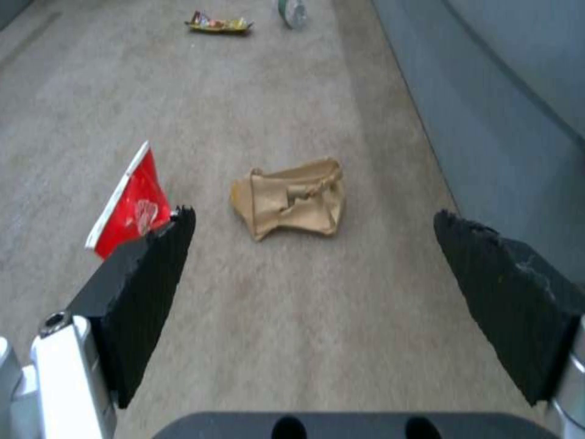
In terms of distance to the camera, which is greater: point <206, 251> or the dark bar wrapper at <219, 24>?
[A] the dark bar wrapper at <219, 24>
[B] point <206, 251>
A
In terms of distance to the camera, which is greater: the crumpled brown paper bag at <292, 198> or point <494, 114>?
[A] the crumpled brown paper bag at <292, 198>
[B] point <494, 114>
A
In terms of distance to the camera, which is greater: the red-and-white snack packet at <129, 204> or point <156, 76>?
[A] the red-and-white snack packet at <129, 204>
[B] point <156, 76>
B
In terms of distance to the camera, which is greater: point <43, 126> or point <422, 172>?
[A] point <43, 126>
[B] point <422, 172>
A
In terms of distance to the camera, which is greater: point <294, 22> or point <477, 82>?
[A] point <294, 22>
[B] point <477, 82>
A
